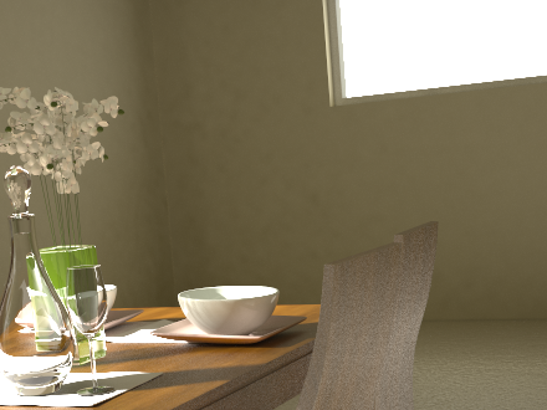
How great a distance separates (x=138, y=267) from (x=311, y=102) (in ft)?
5.62

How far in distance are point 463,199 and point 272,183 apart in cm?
138

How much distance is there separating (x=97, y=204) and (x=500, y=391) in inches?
130

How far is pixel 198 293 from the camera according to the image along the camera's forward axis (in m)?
2.60

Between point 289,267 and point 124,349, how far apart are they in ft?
18.4

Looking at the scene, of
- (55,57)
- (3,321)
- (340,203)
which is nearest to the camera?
(3,321)

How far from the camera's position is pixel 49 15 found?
714 centimetres

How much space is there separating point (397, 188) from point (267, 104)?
113cm

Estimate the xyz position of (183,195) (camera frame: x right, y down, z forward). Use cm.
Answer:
(-69, -7, 839)

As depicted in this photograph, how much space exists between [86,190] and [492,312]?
2855mm

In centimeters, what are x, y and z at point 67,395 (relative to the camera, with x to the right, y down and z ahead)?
(-38, 35, 198)

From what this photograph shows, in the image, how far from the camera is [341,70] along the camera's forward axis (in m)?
7.96

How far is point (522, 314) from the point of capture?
7462 mm

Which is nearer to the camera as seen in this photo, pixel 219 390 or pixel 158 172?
pixel 219 390

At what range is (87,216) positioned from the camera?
7405mm

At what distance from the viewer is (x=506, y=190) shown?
24.4ft

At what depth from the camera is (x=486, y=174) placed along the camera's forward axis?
24.6 feet

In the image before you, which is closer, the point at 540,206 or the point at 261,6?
the point at 540,206

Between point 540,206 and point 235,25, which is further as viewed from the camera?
point 235,25

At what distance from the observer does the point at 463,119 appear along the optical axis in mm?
7533

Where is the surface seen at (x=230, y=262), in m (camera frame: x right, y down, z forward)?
(-0.32, 0.43, 8.27)

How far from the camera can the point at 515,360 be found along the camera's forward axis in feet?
20.0

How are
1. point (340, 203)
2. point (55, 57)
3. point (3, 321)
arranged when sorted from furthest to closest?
point (340, 203)
point (55, 57)
point (3, 321)
